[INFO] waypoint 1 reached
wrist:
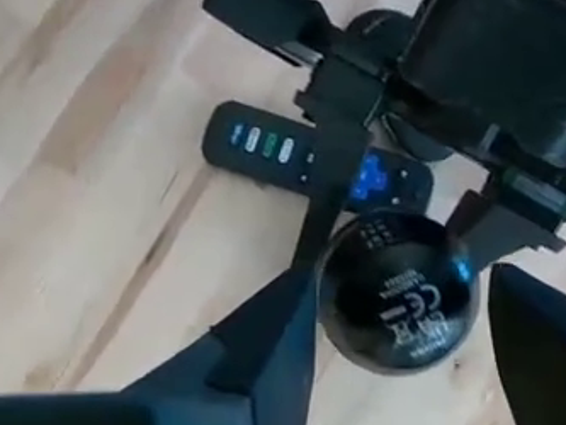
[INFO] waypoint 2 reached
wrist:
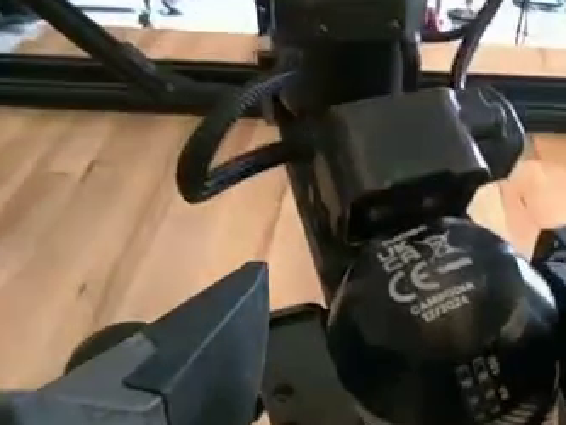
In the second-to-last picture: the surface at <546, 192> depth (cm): 17.6
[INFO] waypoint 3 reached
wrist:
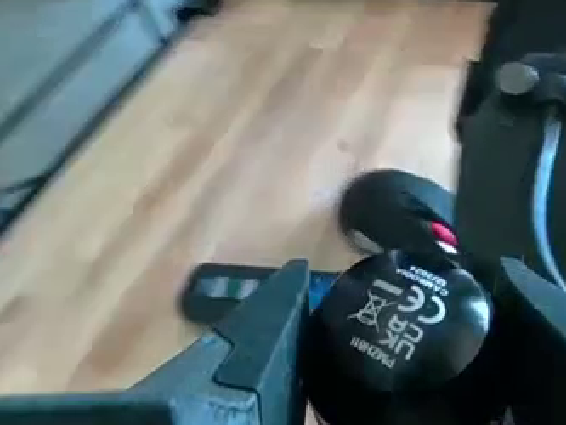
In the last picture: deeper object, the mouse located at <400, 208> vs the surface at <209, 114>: surface at <209, 114>
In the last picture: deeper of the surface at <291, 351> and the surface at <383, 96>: surface at <383, 96>
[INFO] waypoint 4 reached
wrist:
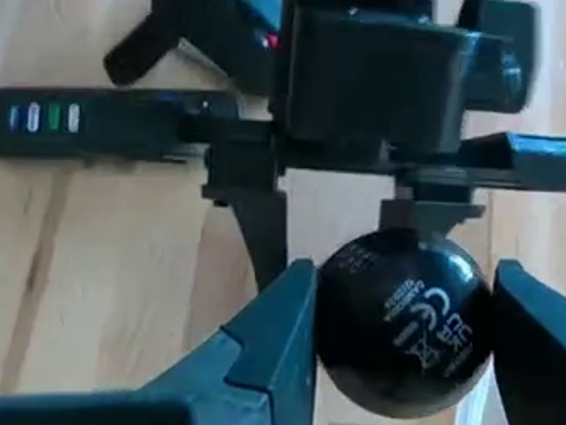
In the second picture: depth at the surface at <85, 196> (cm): 46.5
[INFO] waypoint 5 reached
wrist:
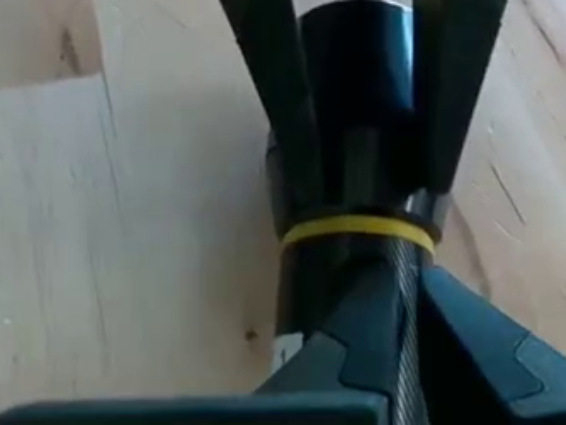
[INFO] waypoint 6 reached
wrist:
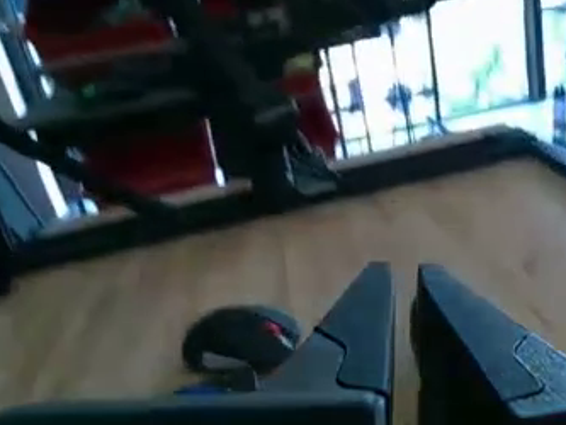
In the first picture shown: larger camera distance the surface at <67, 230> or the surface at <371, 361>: surface at <67, 230>
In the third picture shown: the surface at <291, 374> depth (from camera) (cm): 8.5
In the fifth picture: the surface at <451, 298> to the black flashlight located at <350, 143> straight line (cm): 5.0
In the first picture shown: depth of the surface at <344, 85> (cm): 17.7
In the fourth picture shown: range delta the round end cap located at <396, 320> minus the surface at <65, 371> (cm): -22.3
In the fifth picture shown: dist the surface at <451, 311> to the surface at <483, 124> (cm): 11.7
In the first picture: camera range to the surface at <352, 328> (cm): 12.5
